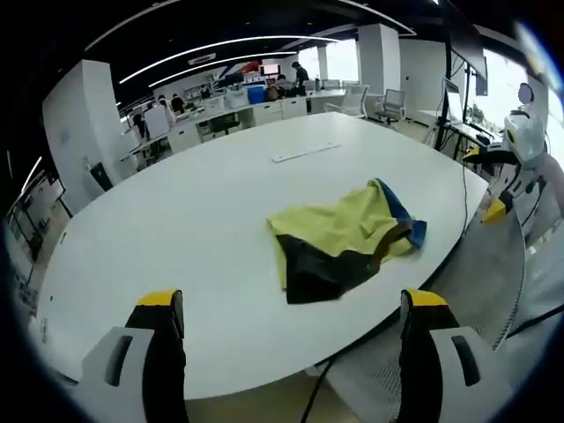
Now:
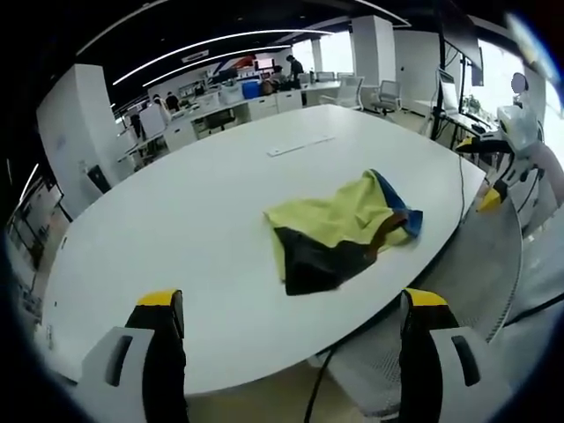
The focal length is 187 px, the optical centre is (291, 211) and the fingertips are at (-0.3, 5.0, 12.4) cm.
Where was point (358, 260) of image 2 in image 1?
[362, 270]
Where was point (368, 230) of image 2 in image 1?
[372, 240]
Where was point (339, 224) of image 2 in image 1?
[343, 233]
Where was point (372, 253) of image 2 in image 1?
[375, 263]
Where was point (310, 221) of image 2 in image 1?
[314, 229]
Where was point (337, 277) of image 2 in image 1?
[340, 287]
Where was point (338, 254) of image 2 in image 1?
[342, 263]
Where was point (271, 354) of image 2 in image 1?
[270, 363]
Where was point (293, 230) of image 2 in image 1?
[296, 238]
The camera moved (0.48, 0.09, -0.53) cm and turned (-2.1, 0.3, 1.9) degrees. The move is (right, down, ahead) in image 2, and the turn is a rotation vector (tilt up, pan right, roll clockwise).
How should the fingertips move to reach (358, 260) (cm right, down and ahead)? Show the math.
Same point in image 1: (362, 270)
Lens distortion: small
Without the rotation = (362, 270) rotated by (2.1, -0.3, -1.9) degrees = (362, 260)
Shift in x = 362 - 358 = 4 px, too small to triangulate
Estimated depth ≈ 29.7 cm
Right of the camera ≈ 11.5 cm
Down from the camera ≈ 8.4 cm
Offset = (right, down, depth) - fingertips = (11.5, 8.4, 29.7) - (-0.3, 5.0, 12.4) = (11.8, 3.4, 17.3) cm
Is that point where the fingertips would close? no
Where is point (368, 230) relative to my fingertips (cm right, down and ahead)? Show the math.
Same point in image 1: (372, 240)
Lens distortion: small
Without the rotation = (372, 240) rotated by (2.1, -0.3, -1.9) degrees = (371, 230)
Shift in x = 371 - 368 = 3 px, too small to triangulate
Estimated depth ≈ 33.5 cm
Right of the camera ≈ 14.7 cm
Down from the camera ≈ 3.7 cm
Offset = (right, down, depth) - fingertips = (14.7, 3.7, 33.5) - (-0.3, 5.0, 12.4) = (15.0, -1.3, 21.1) cm
Is that point where the fingertips would close? no
